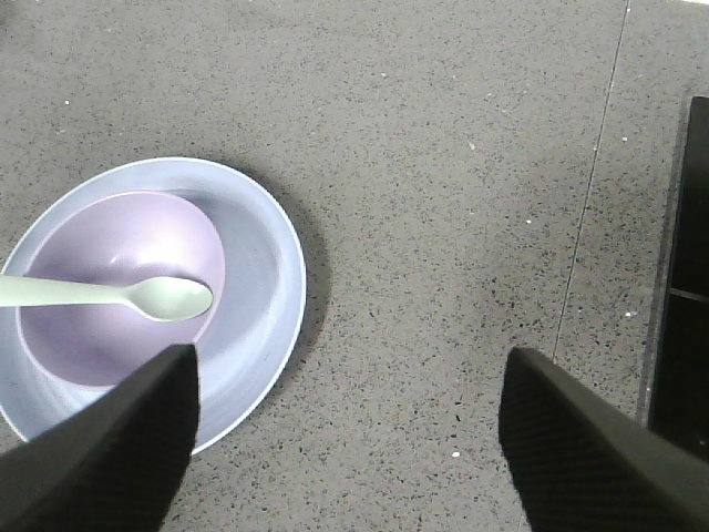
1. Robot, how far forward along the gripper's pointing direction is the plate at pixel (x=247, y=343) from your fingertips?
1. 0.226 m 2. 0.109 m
1. 0.226 m
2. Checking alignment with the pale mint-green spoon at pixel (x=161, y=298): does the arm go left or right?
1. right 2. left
2. left
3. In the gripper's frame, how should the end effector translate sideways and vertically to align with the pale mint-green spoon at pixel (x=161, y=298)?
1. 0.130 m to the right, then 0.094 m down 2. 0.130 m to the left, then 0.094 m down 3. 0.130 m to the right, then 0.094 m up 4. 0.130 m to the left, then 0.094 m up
2. 0.130 m to the left, then 0.094 m down
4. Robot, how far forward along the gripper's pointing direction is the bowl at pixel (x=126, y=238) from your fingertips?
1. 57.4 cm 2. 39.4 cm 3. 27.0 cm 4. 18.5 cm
3. 27.0 cm
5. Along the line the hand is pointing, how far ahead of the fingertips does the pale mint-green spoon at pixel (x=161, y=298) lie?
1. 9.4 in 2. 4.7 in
1. 9.4 in
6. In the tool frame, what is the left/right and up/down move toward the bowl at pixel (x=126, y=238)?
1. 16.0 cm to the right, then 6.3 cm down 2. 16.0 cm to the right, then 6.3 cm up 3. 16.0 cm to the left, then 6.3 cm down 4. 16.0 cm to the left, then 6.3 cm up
3. 16.0 cm to the left, then 6.3 cm down
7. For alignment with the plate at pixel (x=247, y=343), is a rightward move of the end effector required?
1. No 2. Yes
1. No
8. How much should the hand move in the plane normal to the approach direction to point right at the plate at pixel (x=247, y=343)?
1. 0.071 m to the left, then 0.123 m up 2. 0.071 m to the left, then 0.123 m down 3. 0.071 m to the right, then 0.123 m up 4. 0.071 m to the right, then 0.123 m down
2. 0.071 m to the left, then 0.123 m down
